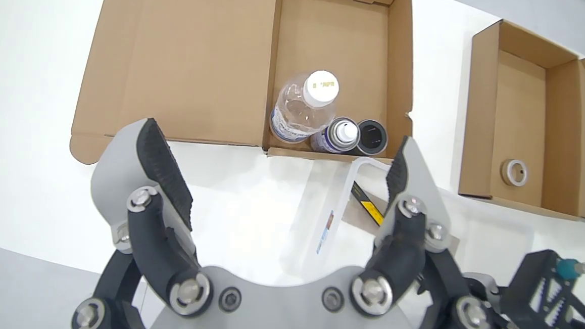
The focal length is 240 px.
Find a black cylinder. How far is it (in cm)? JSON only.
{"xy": [373, 136], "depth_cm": 34.1}
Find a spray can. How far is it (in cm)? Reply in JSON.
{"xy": [340, 134], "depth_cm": 29.4}
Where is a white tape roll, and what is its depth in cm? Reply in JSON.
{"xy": [516, 172], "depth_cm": 44.4}
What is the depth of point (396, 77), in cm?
41.4
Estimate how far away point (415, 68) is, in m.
0.447
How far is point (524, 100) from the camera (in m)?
0.473
